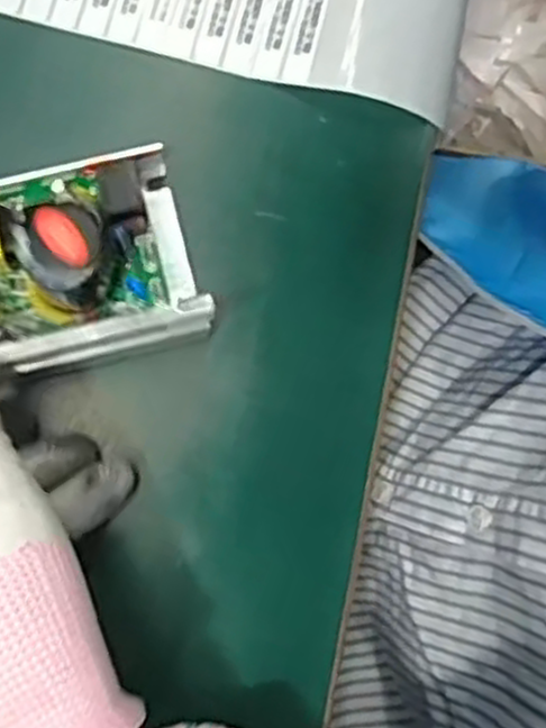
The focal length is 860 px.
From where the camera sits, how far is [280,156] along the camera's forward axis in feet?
1.102

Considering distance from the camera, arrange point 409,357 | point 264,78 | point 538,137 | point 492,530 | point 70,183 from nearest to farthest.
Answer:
point 70,183, point 264,78, point 492,530, point 409,357, point 538,137

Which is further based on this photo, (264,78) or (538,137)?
(538,137)

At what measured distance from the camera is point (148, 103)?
1.088 feet

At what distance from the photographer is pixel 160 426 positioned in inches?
12.46

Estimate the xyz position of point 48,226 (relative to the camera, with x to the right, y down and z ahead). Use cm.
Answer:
(-7.1, -4.4, 26.4)

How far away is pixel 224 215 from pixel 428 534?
18.2 cm

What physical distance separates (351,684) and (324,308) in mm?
253

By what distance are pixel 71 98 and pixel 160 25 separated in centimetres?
4.7

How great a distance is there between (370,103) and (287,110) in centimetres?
3.2

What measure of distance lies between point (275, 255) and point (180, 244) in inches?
1.45

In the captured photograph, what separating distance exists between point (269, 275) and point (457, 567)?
0.531ft

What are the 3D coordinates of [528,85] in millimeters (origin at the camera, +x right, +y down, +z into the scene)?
(281, -314, 995)

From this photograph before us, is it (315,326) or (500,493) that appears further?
(500,493)

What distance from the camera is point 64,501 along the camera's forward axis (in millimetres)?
287

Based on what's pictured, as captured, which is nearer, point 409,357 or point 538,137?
point 409,357

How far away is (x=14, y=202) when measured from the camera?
1.001 ft

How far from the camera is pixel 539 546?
0.345 m

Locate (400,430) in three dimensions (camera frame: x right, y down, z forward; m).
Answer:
(0.066, 0.034, 0.479)

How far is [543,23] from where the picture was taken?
1011 mm

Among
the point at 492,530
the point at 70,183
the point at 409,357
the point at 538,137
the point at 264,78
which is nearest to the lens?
the point at 70,183

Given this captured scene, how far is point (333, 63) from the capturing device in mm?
337

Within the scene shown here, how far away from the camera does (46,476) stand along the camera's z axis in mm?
286
